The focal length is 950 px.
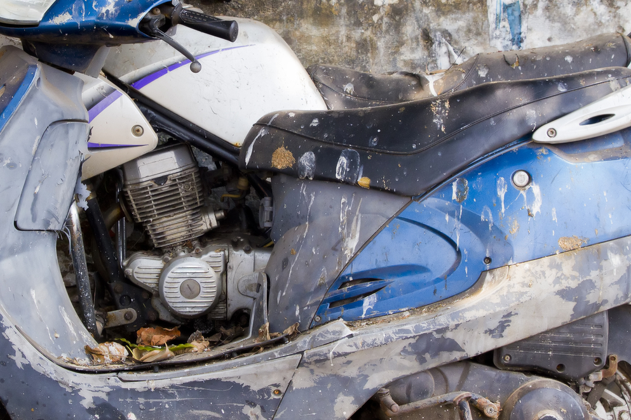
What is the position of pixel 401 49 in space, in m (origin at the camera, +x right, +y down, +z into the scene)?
(0.31, -0.58, 3.44)

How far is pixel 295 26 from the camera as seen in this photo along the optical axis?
11.1ft

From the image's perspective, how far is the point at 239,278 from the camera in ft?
9.04

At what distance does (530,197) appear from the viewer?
94.1 inches

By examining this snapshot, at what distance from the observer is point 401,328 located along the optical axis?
2351mm

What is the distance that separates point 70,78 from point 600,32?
1978mm

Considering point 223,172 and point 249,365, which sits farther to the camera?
point 223,172

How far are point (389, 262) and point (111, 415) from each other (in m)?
0.80

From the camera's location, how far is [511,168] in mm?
2403

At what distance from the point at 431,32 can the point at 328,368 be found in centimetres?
153

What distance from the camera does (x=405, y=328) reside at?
2350 millimetres

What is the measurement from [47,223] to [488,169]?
1.16m

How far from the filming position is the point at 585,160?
7.97 ft

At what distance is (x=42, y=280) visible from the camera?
249 centimetres

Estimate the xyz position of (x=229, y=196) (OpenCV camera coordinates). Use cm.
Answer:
(-26, -4, 288)

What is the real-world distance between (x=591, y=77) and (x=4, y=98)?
150 cm

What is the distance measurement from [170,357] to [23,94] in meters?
0.79

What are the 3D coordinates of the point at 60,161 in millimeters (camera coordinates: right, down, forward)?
(-678, -129, 2479)

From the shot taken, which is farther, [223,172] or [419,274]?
[223,172]

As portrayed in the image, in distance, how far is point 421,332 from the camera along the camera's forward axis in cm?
235
